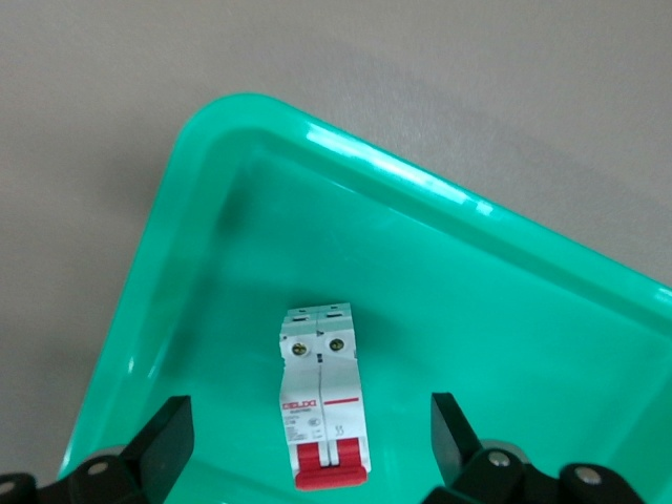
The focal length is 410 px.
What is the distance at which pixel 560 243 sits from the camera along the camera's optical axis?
0.19 meters

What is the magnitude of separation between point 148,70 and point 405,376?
0.712 feet

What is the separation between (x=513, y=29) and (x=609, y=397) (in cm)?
22.1

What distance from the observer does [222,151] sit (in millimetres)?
192

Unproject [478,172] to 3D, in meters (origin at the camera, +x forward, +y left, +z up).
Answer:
(0.217, -0.075, 0.043)

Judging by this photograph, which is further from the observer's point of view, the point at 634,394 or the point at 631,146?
the point at 634,394

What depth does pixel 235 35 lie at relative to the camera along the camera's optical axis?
0.654ft

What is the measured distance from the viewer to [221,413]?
245 millimetres

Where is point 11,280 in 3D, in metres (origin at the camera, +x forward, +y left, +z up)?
(0.225, 0.183, -0.015)

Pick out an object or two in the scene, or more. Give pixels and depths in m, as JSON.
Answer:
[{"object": "breaker", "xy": [323, 396], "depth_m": 0.171}]

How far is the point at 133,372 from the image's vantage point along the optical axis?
216mm

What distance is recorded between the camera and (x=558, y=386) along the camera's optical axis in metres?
0.25

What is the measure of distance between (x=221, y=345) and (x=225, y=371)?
0.02 meters

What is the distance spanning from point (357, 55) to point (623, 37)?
0.13 metres

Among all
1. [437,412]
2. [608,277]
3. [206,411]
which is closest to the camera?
[437,412]

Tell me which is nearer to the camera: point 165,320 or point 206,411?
point 165,320

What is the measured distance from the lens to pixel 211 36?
0.20 meters

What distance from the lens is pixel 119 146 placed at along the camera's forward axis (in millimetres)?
210
